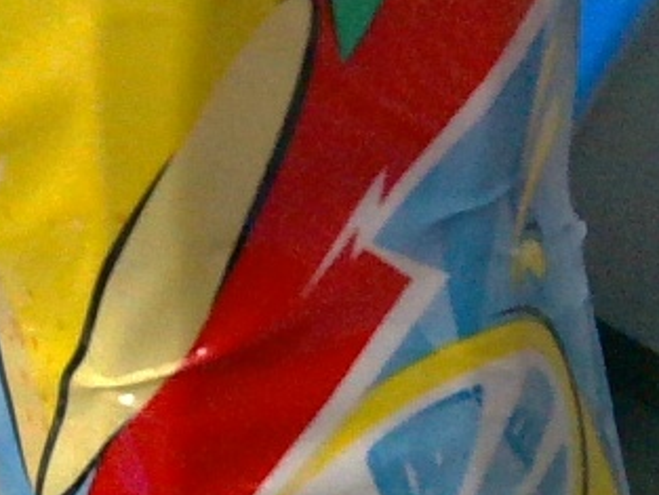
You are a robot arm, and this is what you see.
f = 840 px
The camera depth at the spot at pixel (295, 321) is 6.0 centimetres.
The Euclidean distance from the spot at pixel (428, 192) to the drink seen at (274, 340) measures 1.6 centimetres.
The distance between the lens and the drink seen at (274, 340) is 6.0 centimetres.
The spot at pixel (428, 192) is at a depth of 6.3 centimetres.
In this image, the depth of the spot at pixel (434, 443) is roughly 6.1 centimetres.
